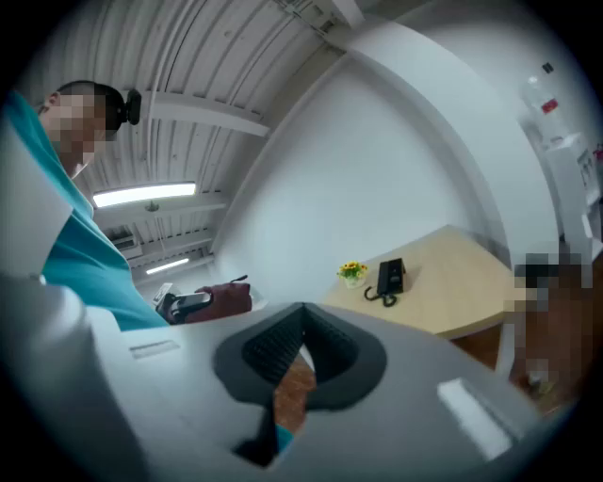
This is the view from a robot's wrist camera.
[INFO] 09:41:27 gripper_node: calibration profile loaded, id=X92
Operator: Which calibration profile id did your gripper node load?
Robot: The calibration profile id is X92.
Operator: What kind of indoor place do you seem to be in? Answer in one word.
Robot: Office
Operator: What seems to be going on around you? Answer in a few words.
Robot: Someone handling your gripper
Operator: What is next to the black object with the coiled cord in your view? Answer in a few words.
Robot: A small pot of yellow flowers
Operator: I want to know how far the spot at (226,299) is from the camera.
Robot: The camera sees the spot at (226,299) at a depth of 0.24 meters.
